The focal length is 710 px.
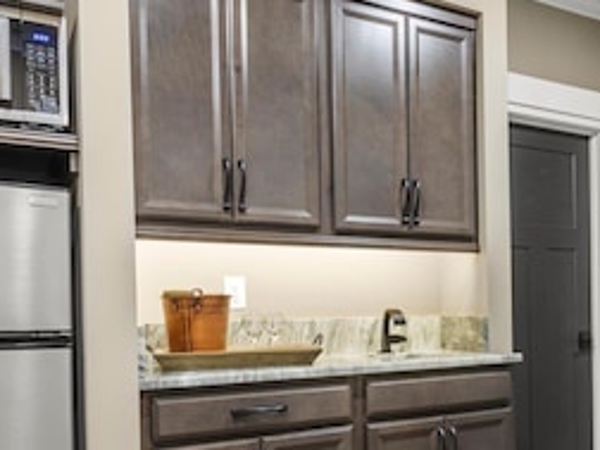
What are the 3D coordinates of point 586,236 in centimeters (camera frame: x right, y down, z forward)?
(166, 6, 388)

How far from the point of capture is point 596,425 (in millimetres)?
3740

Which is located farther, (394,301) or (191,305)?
(394,301)

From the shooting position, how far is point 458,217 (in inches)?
118

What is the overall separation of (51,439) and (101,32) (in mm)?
1176

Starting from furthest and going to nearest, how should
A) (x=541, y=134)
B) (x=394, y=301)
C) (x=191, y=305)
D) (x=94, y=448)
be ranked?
(x=541, y=134)
(x=394, y=301)
(x=191, y=305)
(x=94, y=448)

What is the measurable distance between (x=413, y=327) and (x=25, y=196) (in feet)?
5.62

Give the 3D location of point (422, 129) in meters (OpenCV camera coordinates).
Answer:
(0.52, -0.39, 2.98)

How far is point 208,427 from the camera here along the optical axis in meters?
2.30

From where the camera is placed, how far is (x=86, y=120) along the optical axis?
2.29 meters

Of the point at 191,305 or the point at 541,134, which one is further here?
the point at 541,134

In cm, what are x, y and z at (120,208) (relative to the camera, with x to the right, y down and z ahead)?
(-50, -3, 230)

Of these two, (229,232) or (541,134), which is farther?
(541,134)

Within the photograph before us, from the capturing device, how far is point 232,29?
8.88 feet

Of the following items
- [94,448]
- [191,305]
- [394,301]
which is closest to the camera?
[94,448]

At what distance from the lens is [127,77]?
2.35 metres

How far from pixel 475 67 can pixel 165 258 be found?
153cm

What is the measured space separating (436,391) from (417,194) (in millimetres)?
825

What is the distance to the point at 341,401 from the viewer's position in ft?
8.16

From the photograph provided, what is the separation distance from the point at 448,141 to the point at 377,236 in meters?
0.54

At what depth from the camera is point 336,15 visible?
9.45ft

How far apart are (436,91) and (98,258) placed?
5.05 feet

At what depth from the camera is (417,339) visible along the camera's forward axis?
10.6ft
